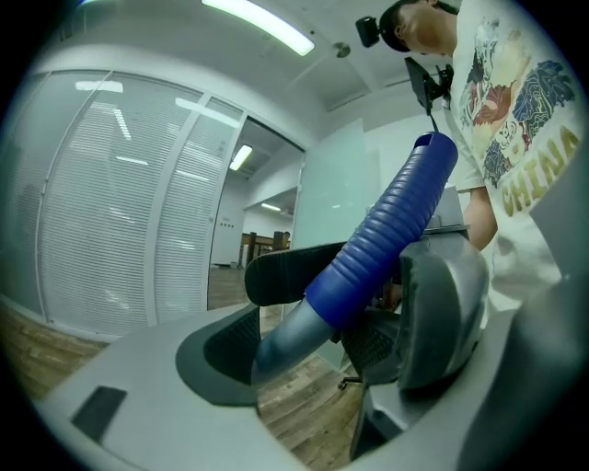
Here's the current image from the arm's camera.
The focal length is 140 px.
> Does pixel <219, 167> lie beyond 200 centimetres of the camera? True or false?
false
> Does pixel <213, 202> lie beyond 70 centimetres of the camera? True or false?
true
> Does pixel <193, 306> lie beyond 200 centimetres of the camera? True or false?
false
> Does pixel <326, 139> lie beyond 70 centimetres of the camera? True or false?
true
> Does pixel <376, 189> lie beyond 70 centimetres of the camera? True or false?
true
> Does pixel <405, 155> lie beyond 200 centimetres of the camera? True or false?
false
